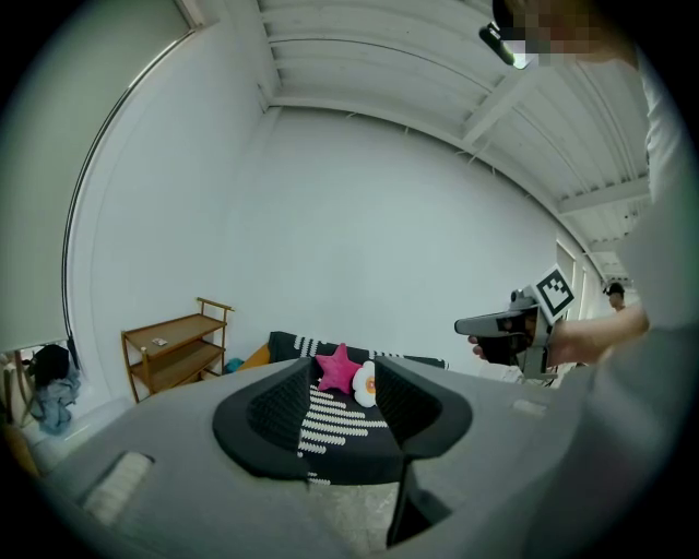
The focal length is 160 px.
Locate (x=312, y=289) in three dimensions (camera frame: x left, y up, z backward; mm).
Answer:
(277, -92, -1293)

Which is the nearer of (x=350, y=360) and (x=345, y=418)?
(x=345, y=418)

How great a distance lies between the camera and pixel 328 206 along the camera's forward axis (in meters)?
1.283

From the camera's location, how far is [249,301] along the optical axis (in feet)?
4.142

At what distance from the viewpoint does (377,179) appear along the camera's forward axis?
1300 millimetres

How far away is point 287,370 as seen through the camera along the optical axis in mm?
89

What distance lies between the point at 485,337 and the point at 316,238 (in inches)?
48.99

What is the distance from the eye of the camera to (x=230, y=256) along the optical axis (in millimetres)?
1235

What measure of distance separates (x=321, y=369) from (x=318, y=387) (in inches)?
5.38

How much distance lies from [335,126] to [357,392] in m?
2.309

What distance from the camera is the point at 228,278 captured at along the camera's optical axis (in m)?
1.240

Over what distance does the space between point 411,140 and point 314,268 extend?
1.583 metres

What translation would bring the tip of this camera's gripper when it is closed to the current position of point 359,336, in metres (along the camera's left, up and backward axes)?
(-0.092, -0.432, -1.209)

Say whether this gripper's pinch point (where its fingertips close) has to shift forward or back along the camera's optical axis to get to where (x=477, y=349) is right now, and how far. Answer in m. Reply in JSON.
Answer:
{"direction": "forward", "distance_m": 0.116}

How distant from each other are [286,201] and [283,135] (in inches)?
28.90

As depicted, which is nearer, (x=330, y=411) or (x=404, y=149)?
(x=330, y=411)

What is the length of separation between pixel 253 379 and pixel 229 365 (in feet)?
5.207

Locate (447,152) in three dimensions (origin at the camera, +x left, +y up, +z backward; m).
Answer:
(-1.043, 1.326, -1.328)

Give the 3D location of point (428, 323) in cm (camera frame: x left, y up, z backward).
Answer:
(-71.5, -40.3, -134.8)

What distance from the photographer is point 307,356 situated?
1.203 metres

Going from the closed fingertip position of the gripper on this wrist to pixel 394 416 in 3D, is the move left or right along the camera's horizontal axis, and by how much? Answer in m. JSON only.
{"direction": "right", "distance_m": 0.021}

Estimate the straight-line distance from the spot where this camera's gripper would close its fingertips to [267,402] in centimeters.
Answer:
6.6

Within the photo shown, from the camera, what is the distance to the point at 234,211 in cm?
122.0

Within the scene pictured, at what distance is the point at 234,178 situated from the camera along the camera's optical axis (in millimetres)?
1187

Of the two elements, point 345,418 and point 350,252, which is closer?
point 345,418
